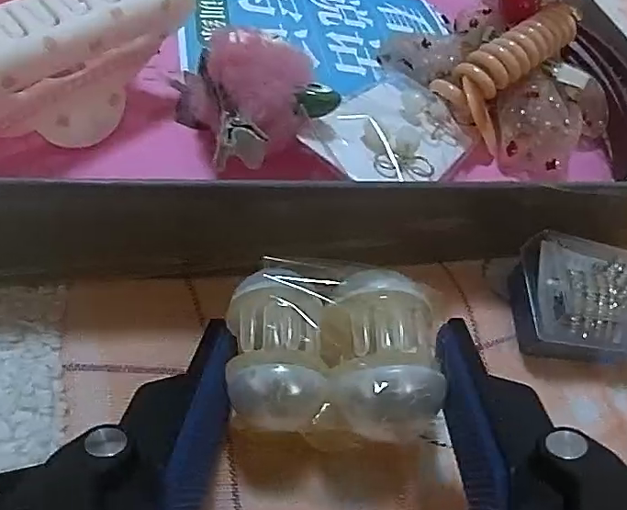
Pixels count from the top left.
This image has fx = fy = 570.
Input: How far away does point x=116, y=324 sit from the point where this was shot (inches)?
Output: 4.9 inches.
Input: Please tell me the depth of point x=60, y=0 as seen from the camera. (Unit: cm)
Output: 12.8 centimetres.
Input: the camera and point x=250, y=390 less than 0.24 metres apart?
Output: Yes.
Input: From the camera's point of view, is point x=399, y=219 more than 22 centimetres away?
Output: No.
